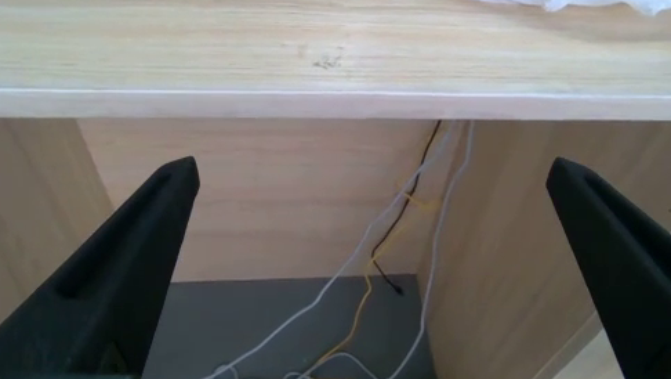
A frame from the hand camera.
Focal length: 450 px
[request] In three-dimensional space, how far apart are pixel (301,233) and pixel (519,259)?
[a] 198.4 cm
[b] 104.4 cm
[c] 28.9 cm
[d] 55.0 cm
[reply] d
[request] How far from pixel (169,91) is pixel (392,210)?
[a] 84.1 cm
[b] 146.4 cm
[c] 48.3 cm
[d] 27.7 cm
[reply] a
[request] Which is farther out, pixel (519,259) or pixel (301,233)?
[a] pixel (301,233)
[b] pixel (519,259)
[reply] a
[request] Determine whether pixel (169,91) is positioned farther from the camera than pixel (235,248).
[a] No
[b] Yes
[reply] a
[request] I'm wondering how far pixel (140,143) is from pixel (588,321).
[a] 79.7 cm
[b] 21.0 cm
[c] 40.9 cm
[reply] a
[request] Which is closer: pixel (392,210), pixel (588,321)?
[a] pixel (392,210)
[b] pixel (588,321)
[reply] b
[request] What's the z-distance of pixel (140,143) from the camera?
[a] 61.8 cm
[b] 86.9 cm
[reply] b
